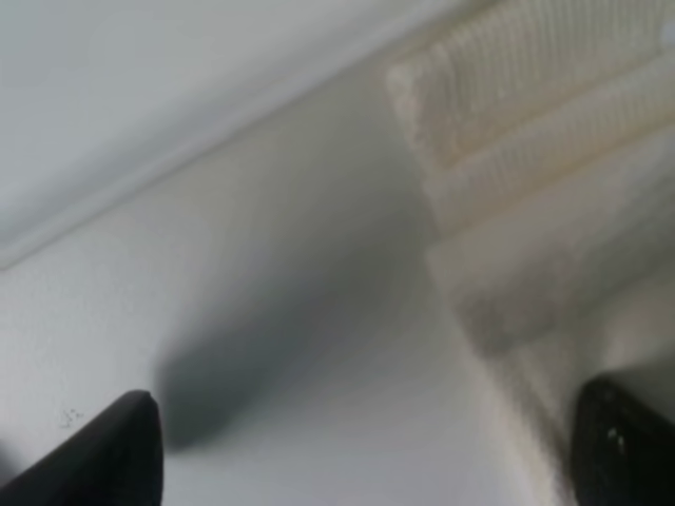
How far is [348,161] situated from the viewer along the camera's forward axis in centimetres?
10.7

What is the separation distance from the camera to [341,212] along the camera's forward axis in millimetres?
109

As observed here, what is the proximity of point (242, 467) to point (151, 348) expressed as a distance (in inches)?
1.15

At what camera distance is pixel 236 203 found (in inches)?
4.30

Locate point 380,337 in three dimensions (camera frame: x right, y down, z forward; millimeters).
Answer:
(8, 16, 116)

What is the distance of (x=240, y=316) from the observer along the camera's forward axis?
4.56 inches

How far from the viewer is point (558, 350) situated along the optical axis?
11.4cm

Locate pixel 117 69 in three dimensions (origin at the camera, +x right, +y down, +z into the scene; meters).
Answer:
(-0.035, -0.029, 0.103)

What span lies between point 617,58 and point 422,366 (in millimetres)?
61

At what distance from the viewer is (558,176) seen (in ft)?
0.349

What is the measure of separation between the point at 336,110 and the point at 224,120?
1.8 centimetres

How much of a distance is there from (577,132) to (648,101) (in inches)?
0.45

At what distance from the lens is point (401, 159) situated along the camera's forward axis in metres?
0.106

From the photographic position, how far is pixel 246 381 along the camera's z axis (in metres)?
0.119

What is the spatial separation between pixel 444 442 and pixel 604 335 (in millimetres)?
35

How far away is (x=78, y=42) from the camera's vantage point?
0.333 feet

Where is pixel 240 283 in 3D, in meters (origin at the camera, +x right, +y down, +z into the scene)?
(-0.017, 0.006, 0.114)
